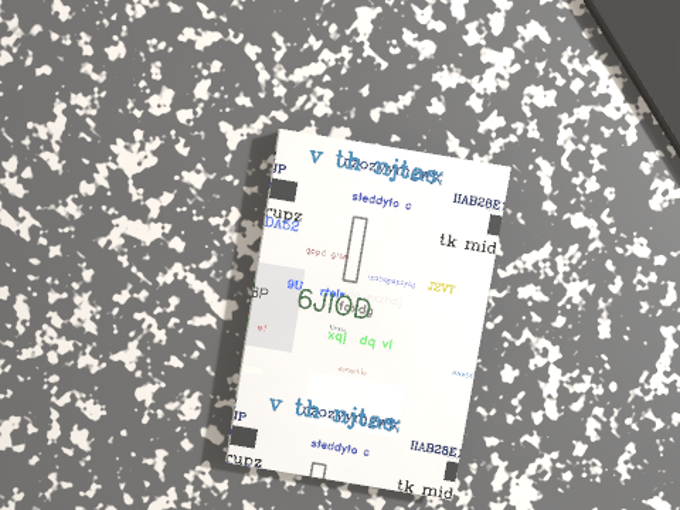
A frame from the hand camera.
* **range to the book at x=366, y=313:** 41.0 centimeters.
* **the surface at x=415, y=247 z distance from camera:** 40.8 centimeters.
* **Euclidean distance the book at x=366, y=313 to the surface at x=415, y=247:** 4.5 centimeters.
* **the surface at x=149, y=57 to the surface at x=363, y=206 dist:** 14.5 centimeters.
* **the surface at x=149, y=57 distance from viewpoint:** 41.7 centimeters.
